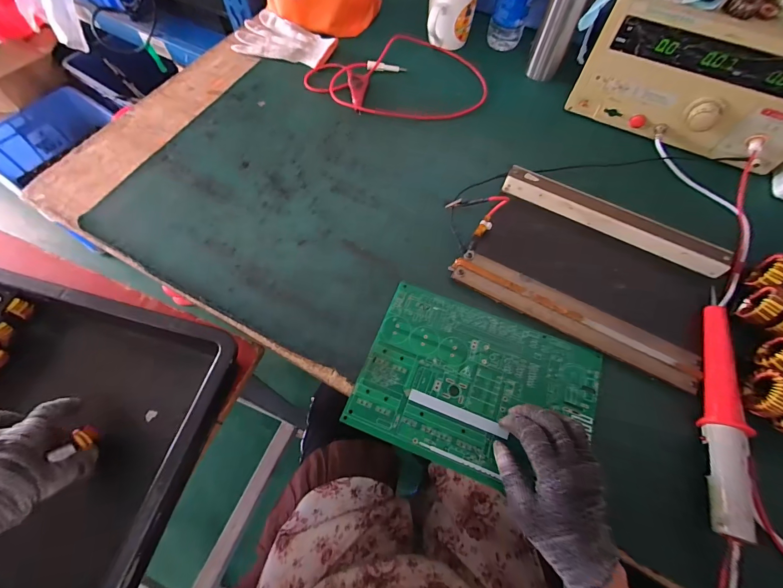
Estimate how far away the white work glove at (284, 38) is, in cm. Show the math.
Opposite edges: (234, 31), (333, 51)
True size ≈ 18.8 cm
Size in the image = √((333 − 234)² + (51 − 31)²) = 101 px
Focal length ≈ 350 px
Distance from the camera = focal length × true size ÷ size in the image = 350 × 18.8 ÷ 101 = 65.1 cm
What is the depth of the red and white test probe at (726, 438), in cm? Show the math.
Opposite edges: (709, 306), (740, 541)
True size ≈ 25.7 cm
Size in the image = √((740 − 709)² + (541 − 306)²) = 237 px
Distance from the camera = focal length × true size ÷ size in the image = 350 × 25.7 ÷ 237 = 38.0 cm
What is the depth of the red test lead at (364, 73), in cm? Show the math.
Opposite edges: (307, 72), (487, 97)
True size ≈ 31.7 cm
Size in the image = √((487 − 307)² + (97 − 72)²) = 182 px
Distance from the camera = focal length × true size ÷ size in the image = 350 × 31.7 ÷ 182 = 61.0 cm
